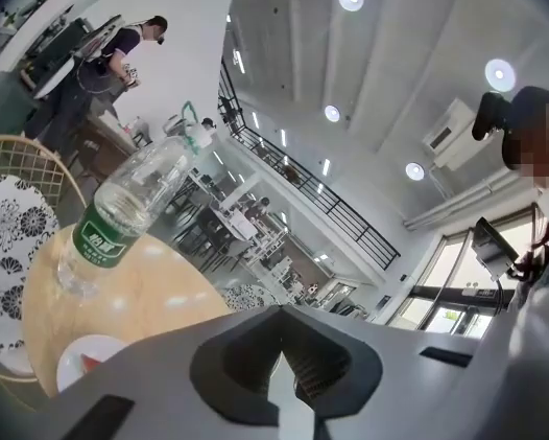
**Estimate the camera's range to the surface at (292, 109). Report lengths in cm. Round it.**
509 cm

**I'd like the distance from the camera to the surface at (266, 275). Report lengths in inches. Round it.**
181 in

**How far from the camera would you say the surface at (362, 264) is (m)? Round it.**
3.93 m

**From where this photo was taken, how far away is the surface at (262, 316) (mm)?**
89 mm

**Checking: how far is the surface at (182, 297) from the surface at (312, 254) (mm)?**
5027 mm

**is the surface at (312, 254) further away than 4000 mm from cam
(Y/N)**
Y

